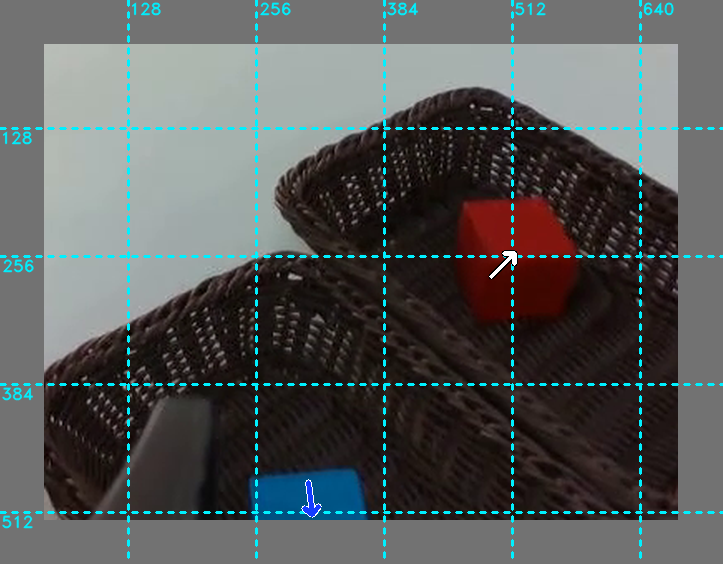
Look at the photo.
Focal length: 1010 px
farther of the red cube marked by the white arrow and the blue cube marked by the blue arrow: The red cube.
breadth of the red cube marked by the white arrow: 70 mm.
